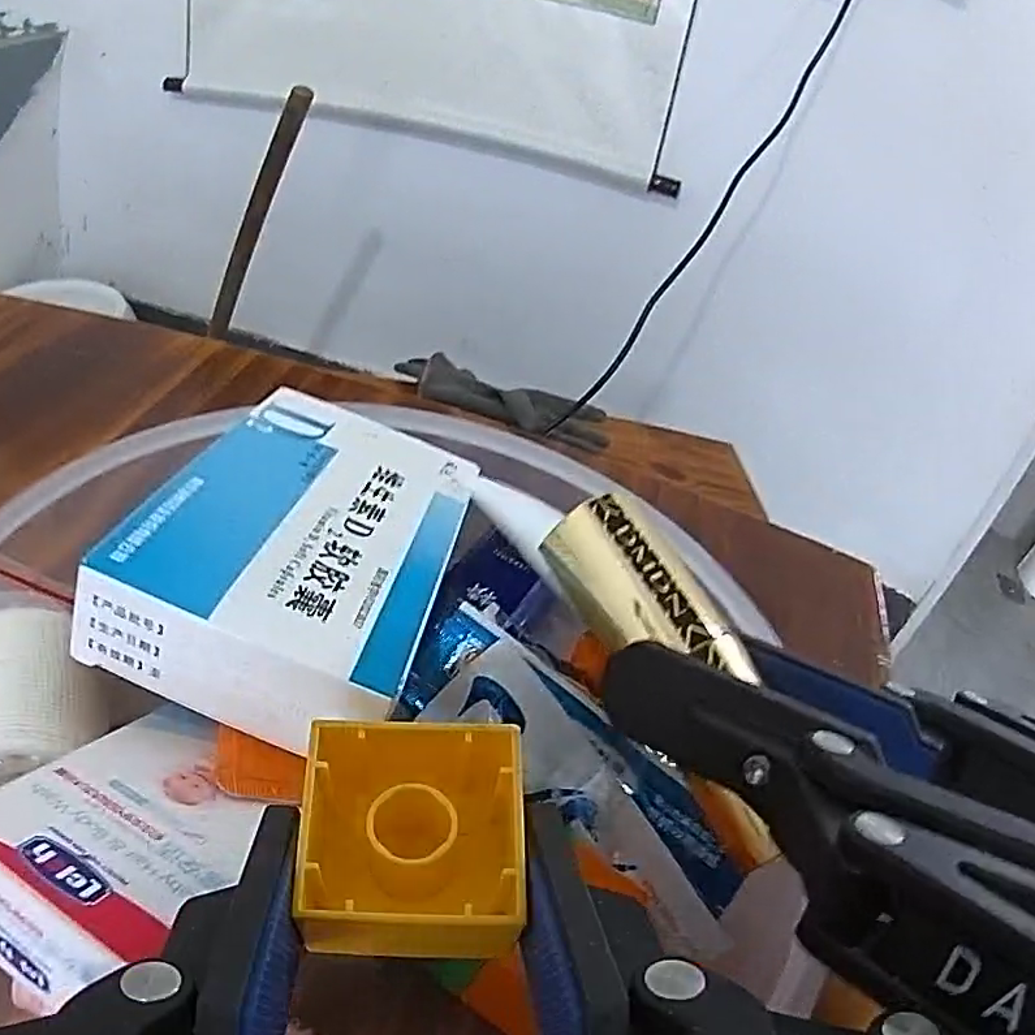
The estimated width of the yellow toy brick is 0.03m.
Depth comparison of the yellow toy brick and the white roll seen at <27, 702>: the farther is the white roll.
